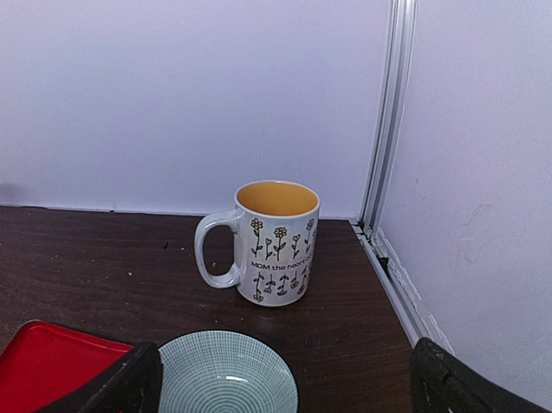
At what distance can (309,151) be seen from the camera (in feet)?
1.571

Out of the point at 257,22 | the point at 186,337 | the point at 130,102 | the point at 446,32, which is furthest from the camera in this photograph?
the point at 130,102

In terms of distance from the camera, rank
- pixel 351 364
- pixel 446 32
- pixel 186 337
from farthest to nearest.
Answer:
1. pixel 446 32
2. pixel 351 364
3. pixel 186 337

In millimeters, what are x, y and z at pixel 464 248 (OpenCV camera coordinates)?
(212, 47, 282)

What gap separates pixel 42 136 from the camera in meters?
0.426

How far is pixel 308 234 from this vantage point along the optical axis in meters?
0.282

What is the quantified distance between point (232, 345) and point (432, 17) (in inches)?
17.94

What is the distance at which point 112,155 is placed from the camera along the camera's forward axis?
0.457m

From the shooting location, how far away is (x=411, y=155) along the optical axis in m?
0.401

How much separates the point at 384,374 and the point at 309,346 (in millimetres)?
80

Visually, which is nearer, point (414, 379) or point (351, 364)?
point (414, 379)

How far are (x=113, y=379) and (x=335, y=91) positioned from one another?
1.513ft

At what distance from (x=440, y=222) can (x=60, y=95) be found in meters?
0.634

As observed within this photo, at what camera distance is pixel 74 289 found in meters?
0.299

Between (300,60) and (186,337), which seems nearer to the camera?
(186,337)

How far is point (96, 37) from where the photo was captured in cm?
36.6

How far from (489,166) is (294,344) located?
0.270m

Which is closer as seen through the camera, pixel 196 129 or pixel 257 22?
pixel 257 22

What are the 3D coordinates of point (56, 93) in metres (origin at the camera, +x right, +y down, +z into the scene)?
(-0.393, -0.202, 0.397)

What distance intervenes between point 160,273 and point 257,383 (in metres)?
0.208

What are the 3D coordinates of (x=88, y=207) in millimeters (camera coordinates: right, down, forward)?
(-366, 2, 495)

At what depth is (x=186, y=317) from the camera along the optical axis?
29.2 centimetres

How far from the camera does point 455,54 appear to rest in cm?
27.7
